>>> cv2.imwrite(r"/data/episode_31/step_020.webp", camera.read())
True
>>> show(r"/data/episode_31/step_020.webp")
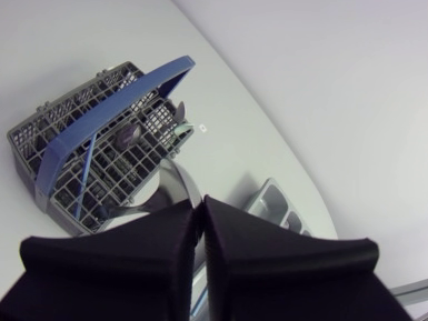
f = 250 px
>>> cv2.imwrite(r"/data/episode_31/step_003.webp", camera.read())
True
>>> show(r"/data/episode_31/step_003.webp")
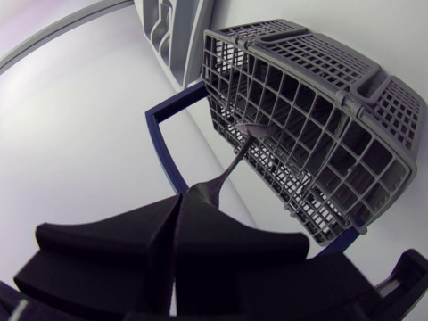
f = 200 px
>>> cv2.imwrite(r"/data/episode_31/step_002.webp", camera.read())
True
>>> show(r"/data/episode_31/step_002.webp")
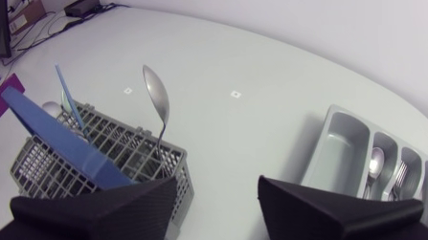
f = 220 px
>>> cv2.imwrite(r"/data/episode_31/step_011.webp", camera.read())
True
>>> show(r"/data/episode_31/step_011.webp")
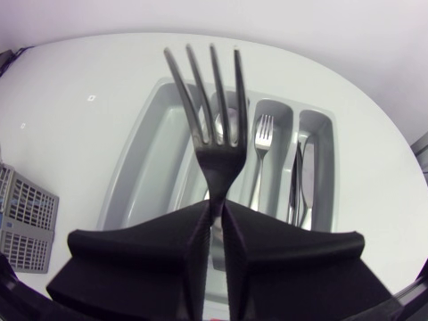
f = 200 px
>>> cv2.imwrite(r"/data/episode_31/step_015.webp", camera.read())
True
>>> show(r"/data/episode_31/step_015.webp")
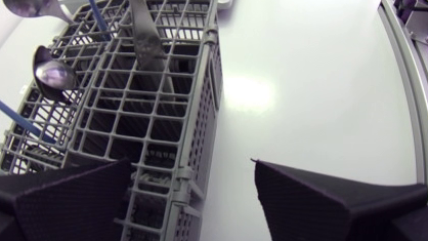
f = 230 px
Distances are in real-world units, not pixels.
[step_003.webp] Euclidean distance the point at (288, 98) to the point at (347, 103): 5.5 cm.
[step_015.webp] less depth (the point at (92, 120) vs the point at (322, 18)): The point at (92, 120).
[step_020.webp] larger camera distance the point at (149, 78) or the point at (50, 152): The point at (149, 78).
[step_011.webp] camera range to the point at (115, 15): 43.7 cm.
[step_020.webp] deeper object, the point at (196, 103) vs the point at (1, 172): The point at (196, 103).
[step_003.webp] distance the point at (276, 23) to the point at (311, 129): 14.2 cm.
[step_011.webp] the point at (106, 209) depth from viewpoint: 21.9 cm.
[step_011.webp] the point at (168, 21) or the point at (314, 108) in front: The point at (314, 108).
